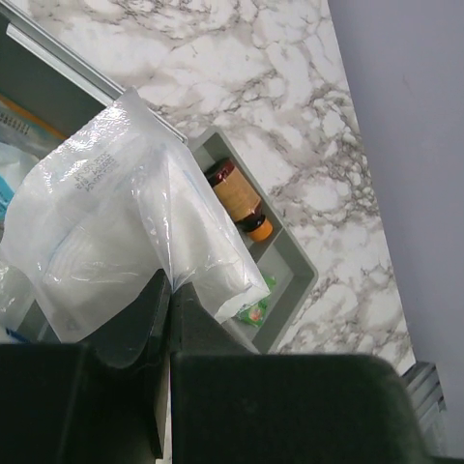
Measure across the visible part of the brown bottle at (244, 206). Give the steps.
True span ≈ 10.2 cm
Edges: (216, 164), (265, 238)
Span in pixels = √((265 − 216)² + (238 − 164)²) = 89 px
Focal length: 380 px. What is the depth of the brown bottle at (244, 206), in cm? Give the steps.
Distance = focal length × true span ÷ span in pixels = 380 × 10.2 ÷ 89 = 43.6 cm
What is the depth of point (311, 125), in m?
0.559
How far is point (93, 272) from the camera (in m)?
0.145
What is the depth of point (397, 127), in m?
0.607
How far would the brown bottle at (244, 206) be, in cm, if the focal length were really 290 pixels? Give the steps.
Distance = focal length × true span ÷ span in pixels = 290 × 10.2 ÷ 89 = 33.2 cm
